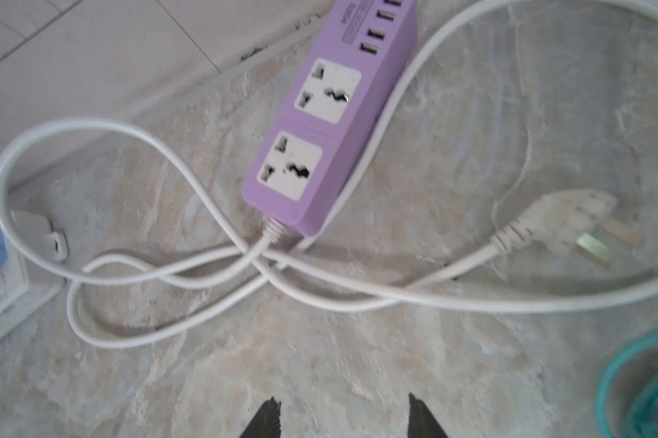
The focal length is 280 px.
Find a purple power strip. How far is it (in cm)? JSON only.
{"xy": [316, 138], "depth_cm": 17.7}
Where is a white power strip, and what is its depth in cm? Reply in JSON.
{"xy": [12, 286], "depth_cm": 24.4}
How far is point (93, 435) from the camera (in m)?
0.242
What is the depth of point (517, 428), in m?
0.159
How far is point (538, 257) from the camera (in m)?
0.165
